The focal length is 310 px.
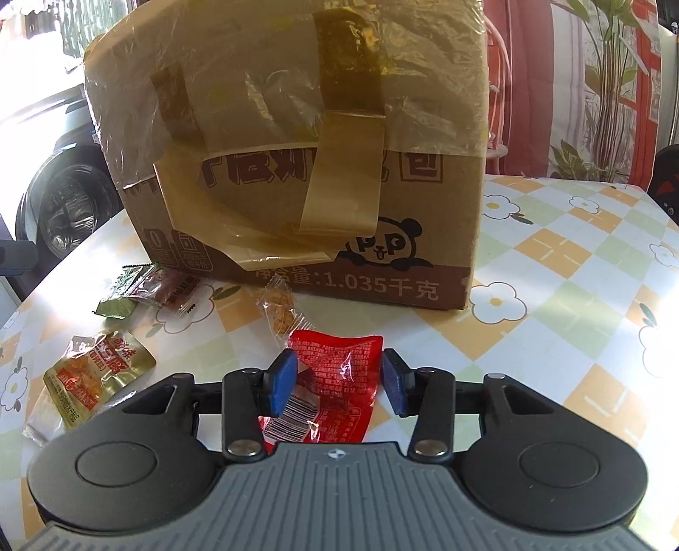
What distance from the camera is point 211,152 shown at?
6.53 inches

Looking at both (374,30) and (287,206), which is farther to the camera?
(287,206)

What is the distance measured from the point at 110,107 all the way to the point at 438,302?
10.74 inches

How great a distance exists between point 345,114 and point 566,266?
0.659ft

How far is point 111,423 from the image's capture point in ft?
0.18

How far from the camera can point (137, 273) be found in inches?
10.18

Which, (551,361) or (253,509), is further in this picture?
(551,361)

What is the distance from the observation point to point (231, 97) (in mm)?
140

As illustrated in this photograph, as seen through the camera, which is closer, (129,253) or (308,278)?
(308,278)

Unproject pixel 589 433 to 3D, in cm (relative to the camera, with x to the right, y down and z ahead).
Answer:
(5.7, 3.5, 4.8)

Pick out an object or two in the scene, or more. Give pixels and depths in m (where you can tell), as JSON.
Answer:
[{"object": "red snack pouch", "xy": [335, 377], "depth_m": 0.134}, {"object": "clear twist wrapper", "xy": [279, 309]}]

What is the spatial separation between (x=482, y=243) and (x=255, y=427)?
0.23 meters

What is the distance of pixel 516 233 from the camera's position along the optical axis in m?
0.24

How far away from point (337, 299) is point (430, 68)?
0.15 m

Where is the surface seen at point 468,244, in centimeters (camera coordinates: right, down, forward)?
(6.9, -1.8, 15.5)

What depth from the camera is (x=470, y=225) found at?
5.83 inches

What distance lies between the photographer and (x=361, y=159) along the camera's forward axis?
0.414 ft

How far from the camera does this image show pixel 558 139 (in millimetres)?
526
